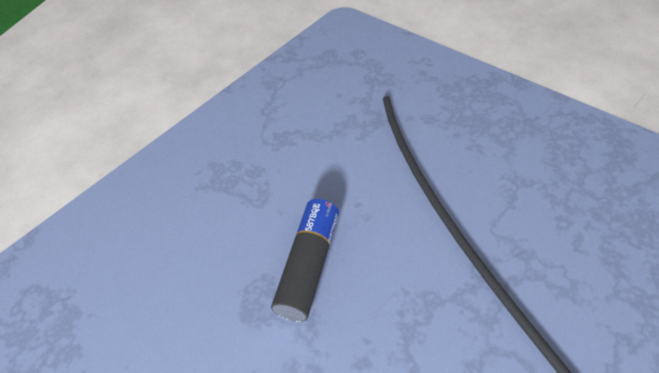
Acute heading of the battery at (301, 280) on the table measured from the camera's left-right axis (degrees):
75 deg
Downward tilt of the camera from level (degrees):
52 deg
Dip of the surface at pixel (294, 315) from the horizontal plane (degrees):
90 deg
